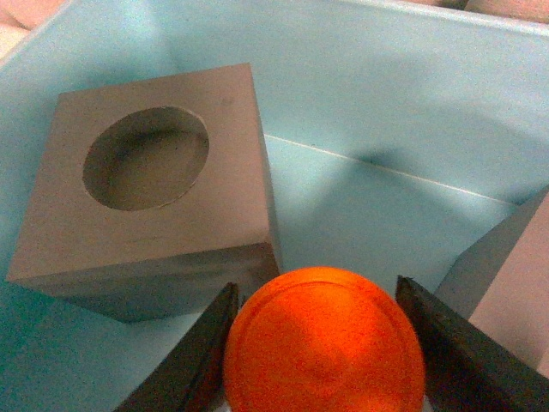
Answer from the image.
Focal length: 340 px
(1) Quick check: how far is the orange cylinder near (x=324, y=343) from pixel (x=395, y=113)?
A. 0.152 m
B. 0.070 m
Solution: A.
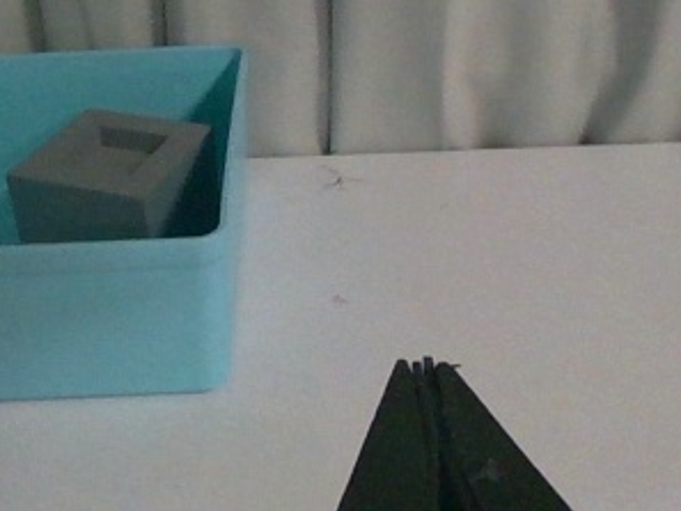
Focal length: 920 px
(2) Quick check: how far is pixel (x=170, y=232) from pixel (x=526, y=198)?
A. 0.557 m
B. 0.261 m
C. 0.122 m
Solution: B.
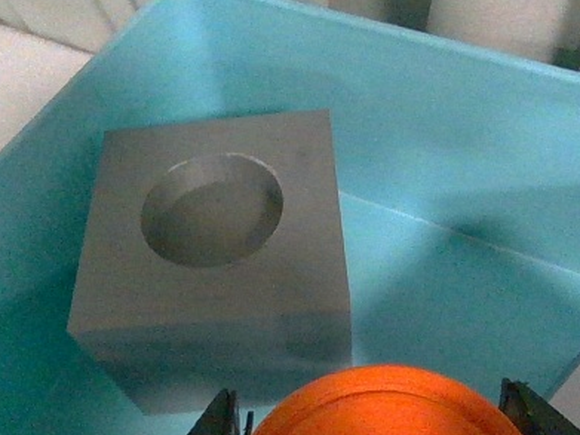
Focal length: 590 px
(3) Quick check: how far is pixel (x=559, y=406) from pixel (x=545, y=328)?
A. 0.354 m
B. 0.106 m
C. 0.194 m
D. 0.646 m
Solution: B.
